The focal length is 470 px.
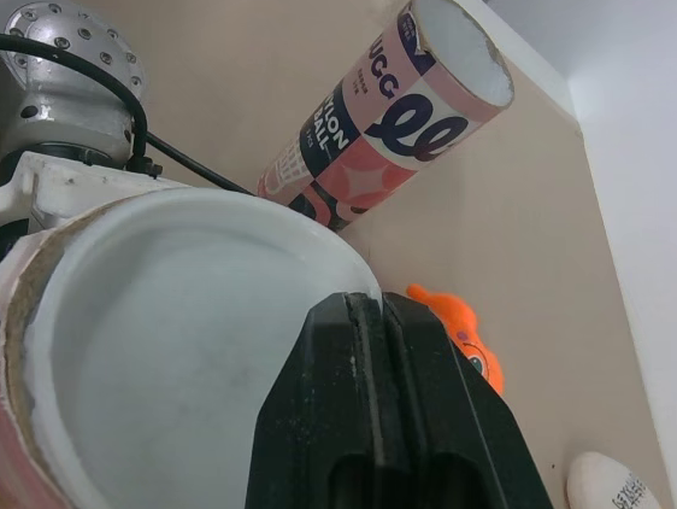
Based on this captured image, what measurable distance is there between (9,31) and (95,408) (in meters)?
0.18

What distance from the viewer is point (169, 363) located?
0.293ft

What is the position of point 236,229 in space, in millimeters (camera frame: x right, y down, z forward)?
(-21, -5, 99)

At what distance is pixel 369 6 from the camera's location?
1.698 ft

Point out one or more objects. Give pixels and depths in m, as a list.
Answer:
- white lid (166, 349): 0.090 m

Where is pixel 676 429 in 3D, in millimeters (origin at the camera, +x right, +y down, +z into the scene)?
(355, 184, 498)

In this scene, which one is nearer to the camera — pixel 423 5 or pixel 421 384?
pixel 421 384

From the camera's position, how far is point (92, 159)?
0.19 meters

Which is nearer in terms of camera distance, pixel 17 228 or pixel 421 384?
pixel 421 384

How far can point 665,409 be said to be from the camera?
0.51m

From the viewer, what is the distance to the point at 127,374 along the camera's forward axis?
0.273 feet

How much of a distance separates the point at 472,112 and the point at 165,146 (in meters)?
0.16

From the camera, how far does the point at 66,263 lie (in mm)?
71

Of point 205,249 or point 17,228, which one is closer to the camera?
point 205,249

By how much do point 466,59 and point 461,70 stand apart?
0.046 feet

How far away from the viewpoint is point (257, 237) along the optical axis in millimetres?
102

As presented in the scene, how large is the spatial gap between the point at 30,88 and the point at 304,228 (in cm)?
15.4

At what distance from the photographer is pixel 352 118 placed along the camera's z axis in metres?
0.25
